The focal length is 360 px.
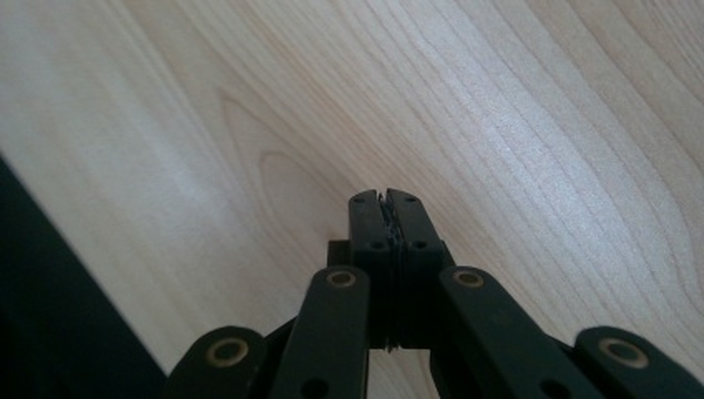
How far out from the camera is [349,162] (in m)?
0.143

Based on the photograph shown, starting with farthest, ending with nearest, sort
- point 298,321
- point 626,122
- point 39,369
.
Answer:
point 39,369, point 626,122, point 298,321

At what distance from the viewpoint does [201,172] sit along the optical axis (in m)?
0.152

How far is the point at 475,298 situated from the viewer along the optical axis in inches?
2.61

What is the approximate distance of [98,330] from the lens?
170 mm

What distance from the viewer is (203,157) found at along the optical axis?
0.151 meters

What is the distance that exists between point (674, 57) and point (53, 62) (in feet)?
0.798

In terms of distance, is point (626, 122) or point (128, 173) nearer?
point (626, 122)

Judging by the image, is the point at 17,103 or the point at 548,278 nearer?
the point at 548,278

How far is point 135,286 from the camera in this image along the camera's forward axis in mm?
162

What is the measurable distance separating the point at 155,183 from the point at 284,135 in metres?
0.062

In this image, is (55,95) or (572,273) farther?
(55,95)

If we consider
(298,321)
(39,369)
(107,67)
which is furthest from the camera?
(39,369)

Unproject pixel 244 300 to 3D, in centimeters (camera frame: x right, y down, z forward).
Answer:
(-4.6, 4.3, 15.5)

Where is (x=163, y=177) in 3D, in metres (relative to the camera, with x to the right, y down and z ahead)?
(-0.080, -0.010, 0.154)

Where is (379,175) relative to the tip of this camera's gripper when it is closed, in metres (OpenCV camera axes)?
(0.002, -0.018, 0.030)

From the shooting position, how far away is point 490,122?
134 millimetres

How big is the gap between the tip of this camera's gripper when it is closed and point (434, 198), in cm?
3.7

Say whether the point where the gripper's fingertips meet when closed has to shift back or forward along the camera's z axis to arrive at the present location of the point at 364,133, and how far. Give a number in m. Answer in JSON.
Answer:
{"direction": "forward", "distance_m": 0.028}

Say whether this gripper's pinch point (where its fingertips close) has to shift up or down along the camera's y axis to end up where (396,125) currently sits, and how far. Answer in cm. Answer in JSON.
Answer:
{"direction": "up", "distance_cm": 3.7}

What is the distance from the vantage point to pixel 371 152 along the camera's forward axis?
14.1 centimetres

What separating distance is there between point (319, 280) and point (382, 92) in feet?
0.290

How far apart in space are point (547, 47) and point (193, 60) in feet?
0.447

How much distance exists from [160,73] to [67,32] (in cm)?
4.6

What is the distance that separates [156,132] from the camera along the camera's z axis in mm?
152

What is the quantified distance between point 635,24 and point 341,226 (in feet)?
0.418

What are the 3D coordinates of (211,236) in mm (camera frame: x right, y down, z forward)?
(-59, 16, 154)
